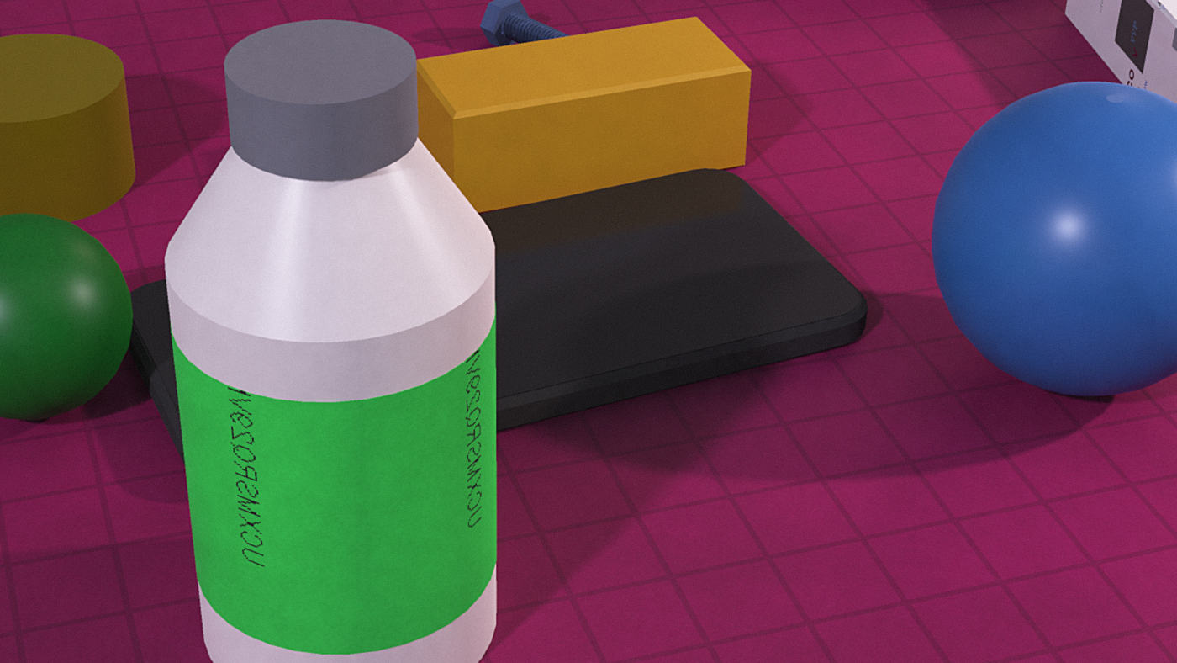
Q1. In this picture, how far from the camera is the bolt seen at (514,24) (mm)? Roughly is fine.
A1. 591 mm

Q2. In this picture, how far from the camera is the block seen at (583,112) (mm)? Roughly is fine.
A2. 514 mm

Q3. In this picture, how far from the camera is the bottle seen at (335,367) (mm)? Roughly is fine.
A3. 331 mm

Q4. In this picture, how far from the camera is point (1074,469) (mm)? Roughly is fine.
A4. 437 mm

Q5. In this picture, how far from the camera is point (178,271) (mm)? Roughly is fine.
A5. 340 mm

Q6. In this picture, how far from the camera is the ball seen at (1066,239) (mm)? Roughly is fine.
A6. 419 mm

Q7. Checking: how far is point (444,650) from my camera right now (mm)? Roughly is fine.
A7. 373 mm

